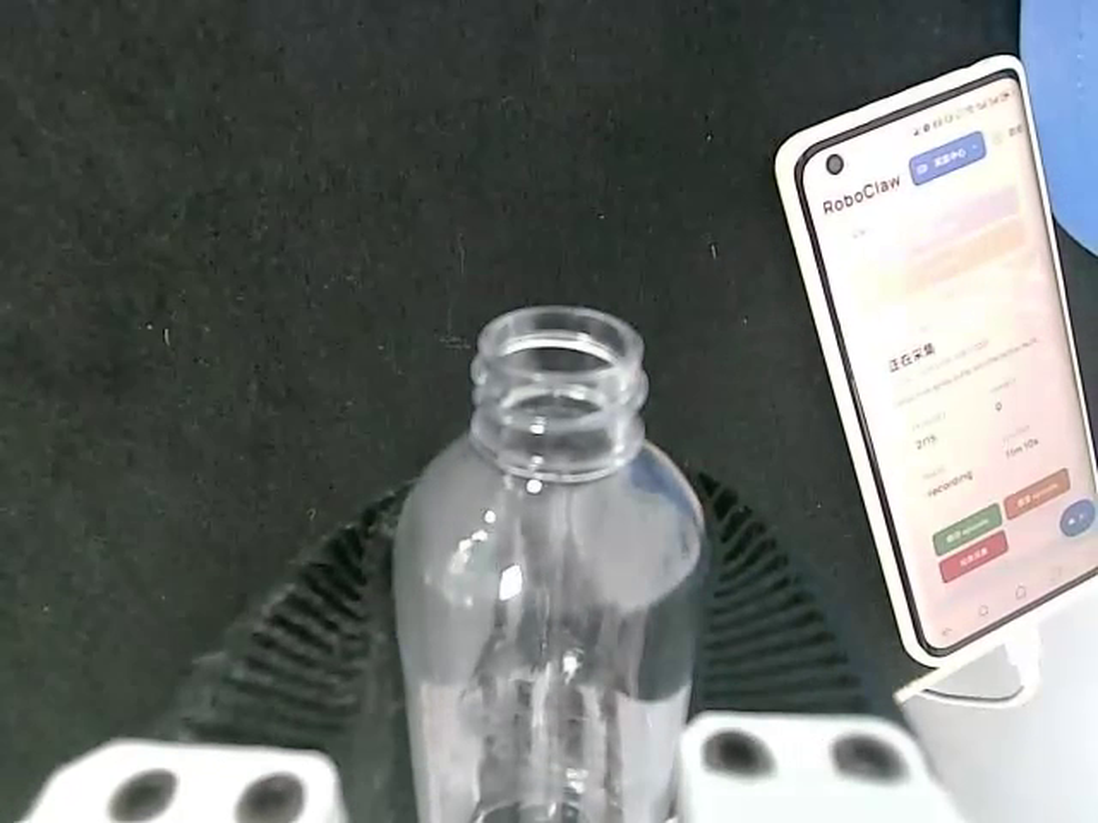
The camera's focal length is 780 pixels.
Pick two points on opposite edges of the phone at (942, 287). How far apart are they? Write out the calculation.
Real span ≈ 15.4 cm
Opposite edges: (892, 97), (1030, 619)
Span in pixels = √((1030 − 892)² + (619 − 97)²) = 540 px
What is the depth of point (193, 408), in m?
0.18
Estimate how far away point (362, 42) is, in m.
0.17
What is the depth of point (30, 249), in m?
0.17
